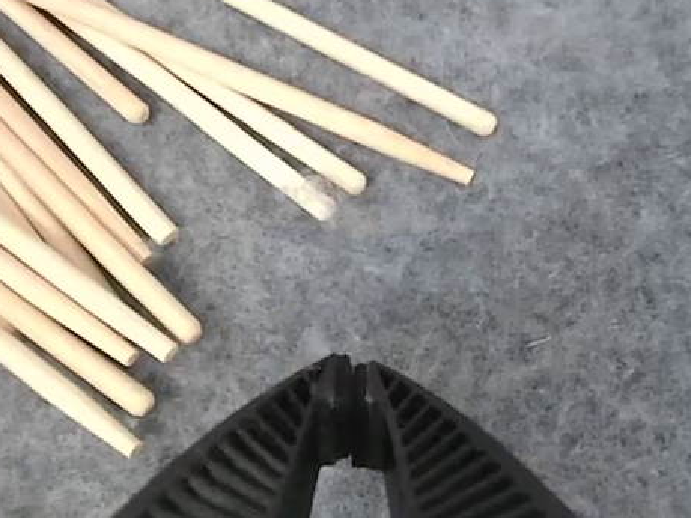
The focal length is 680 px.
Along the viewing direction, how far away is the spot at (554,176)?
150 millimetres
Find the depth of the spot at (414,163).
150 millimetres
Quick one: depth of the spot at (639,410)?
138 millimetres
